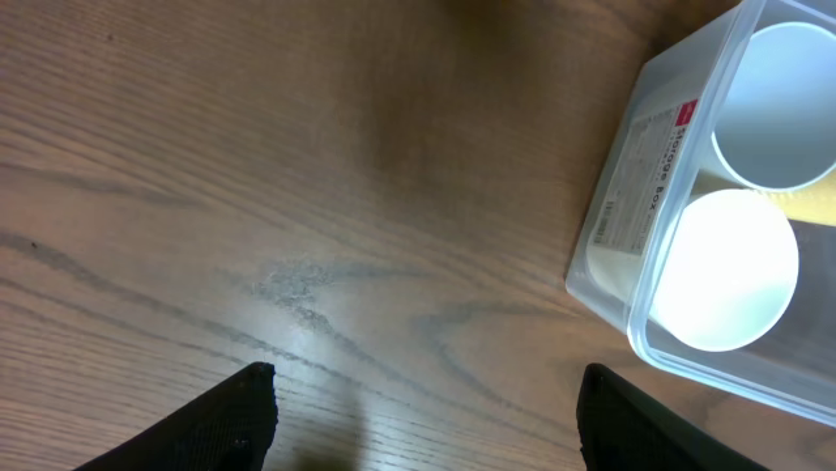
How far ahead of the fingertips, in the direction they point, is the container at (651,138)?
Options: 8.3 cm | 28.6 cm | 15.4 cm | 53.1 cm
15.4 cm
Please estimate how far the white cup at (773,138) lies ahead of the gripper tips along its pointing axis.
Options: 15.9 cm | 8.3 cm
15.9 cm
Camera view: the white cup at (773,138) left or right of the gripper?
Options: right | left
right
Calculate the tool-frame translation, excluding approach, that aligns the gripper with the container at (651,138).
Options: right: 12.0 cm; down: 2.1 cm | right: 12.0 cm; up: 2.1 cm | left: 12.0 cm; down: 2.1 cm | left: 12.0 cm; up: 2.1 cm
right: 12.0 cm; up: 2.1 cm
